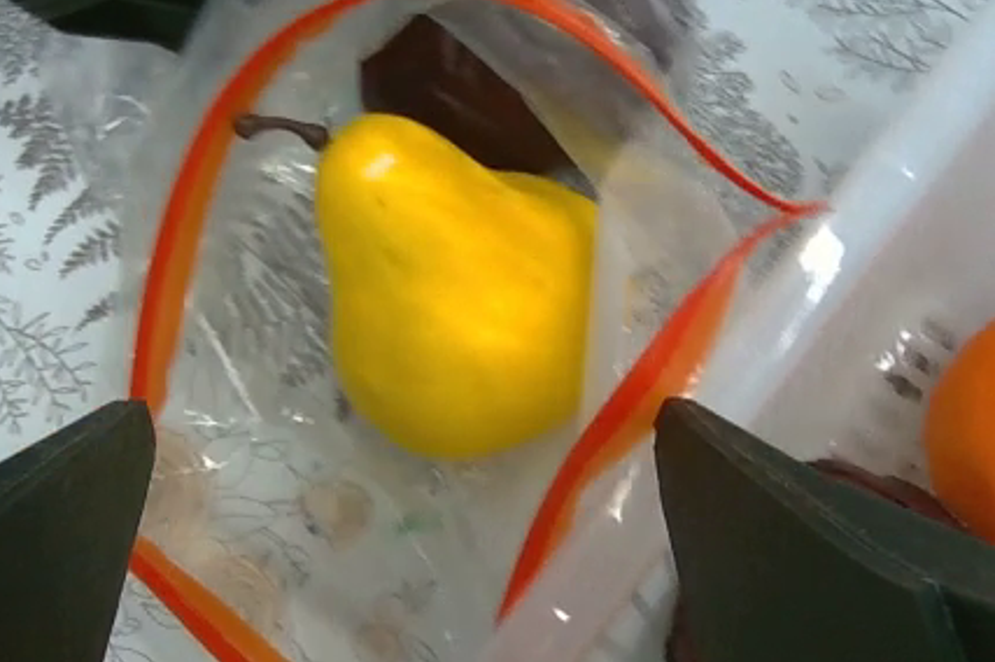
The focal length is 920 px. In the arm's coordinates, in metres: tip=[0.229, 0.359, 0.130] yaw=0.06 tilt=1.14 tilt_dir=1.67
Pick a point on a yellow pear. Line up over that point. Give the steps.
Yellow pear: pixel (457, 259)
Where the gripper would land: (437, 478)
Error right in the image: about 0.008 m
Error up in the image: about 0.040 m
Image right, in the arm's axes = (cos(yaw), sin(yaw)) = (cos(0.06), sin(0.06)) = (0.998, 0.060)
Image up, in the arm's axes = (-sin(yaw), cos(yaw)) = (-0.060, 0.998)
Move = error right * image right + error up * image up = 0.008 * (0.998, 0.060) + 0.040 * (-0.060, 0.998) = (0.006, 0.040) m
Goal = tip + move = (0.229, 0.359) + (0.006, 0.040) = (0.235, 0.399) m
Length of the move = sqrt(0.006^2 + 0.040^2) = 0.040 m
Already lined up (within 0.02 m)? 0.040 >= 0.02, so no
